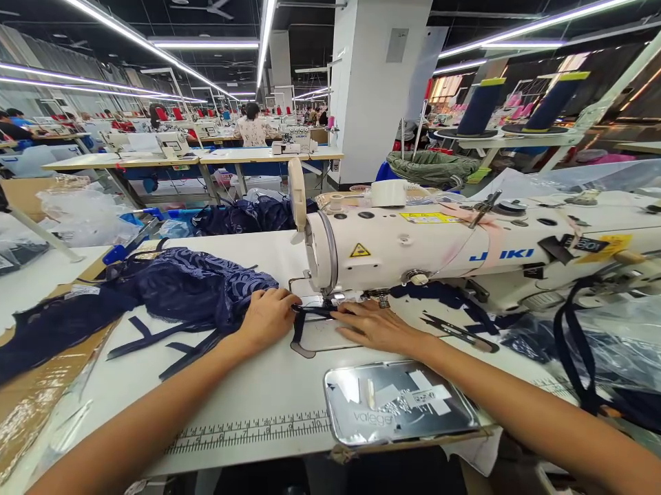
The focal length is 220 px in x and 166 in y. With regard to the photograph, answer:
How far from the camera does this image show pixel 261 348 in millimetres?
281

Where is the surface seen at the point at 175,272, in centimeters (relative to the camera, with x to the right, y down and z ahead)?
(-30.1, 6.5, 38.9)

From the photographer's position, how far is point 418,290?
1.491 feet

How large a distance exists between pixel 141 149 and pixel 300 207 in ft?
7.075

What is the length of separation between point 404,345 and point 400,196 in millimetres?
256

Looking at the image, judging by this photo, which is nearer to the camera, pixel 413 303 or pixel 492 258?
pixel 492 258

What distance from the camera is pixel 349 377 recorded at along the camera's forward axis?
298mm

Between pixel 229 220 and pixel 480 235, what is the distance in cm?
67.8

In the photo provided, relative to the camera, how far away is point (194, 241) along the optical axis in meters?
0.553

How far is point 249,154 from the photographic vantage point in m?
1.726

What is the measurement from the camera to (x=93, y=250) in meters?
0.498

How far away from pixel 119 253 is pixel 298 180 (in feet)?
2.186

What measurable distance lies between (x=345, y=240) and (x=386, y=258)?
0.148ft

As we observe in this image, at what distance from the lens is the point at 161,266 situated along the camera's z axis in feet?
1.313

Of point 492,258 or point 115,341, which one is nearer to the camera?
point 492,258

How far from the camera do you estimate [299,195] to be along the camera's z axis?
240mm

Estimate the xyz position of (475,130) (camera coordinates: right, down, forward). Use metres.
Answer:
(0.289, -0.315, 0.486)

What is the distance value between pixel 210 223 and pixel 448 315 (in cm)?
75.6

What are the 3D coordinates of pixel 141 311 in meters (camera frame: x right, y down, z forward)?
(-0.337, 0.152, 0.348)

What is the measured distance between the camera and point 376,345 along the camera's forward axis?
12.46 inches
